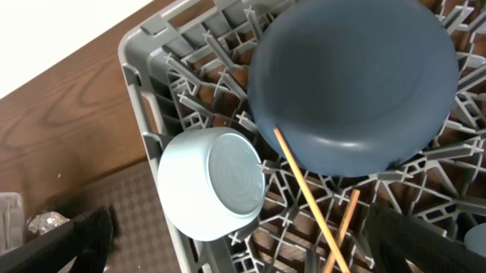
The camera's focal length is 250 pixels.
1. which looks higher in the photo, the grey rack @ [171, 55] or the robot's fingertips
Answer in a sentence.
The grey rack @ [171, 55] is higher in the photo.
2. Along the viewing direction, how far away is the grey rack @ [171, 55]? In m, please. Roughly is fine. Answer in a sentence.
It's 0.29 m away.
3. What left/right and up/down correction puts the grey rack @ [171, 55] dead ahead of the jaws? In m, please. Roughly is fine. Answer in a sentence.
Move 0.08 m left and 0.04 m up to align with the grey rack @ [171, 55].
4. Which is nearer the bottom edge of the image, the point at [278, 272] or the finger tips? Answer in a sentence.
The point at [278, 272] is closer to the bottom edge than the finger tips.
